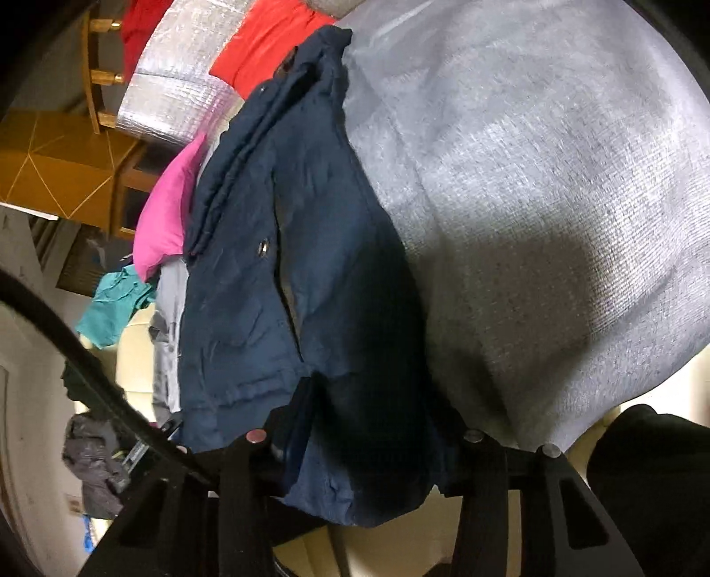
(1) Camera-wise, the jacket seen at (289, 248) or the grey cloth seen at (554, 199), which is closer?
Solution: The grey cloth.
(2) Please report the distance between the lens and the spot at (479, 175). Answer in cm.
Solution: ~8 centimetres.
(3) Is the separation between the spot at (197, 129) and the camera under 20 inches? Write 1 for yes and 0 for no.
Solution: 0
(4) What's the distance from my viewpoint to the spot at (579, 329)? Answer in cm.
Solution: ~6 centimetres.
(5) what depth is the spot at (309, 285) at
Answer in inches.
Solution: ~5 inches.
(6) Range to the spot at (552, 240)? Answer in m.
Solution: ~0.06 metres.
